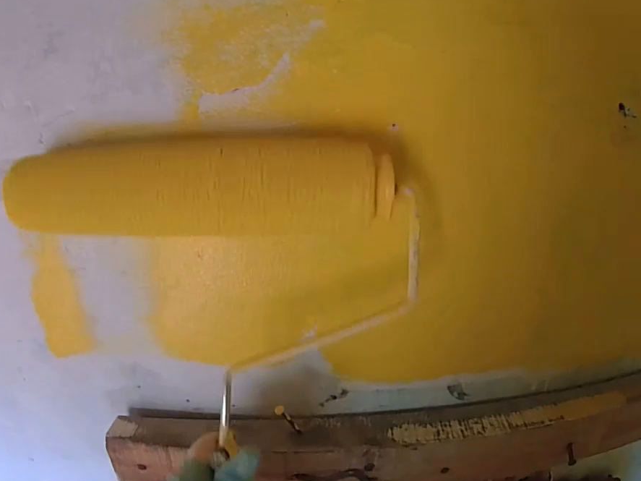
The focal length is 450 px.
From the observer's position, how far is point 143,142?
24.9 centimetres

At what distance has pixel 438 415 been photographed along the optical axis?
32.0 cm

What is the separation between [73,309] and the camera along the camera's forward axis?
308 millimetres

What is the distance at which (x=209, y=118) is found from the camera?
0.268 metres

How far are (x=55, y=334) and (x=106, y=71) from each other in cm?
21.9

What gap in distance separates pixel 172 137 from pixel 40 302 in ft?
0.612

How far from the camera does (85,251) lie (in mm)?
294

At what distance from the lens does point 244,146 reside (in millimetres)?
235

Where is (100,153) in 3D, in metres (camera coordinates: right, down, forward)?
(-0.126, -0.051, 0.233)

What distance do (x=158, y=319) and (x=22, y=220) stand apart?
12.5cm

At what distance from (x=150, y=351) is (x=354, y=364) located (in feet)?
0.512

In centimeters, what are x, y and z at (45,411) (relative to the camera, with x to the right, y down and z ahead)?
(-25.2, 16.9, 34.2)

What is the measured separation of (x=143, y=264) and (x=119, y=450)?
15.5 cm

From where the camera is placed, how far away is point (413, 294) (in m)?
0.255

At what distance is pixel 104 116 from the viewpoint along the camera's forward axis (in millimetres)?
266

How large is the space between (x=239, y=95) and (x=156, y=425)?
0.259 metres

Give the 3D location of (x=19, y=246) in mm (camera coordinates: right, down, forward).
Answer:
(-236, 6, 293)

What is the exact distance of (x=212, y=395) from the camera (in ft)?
1.082
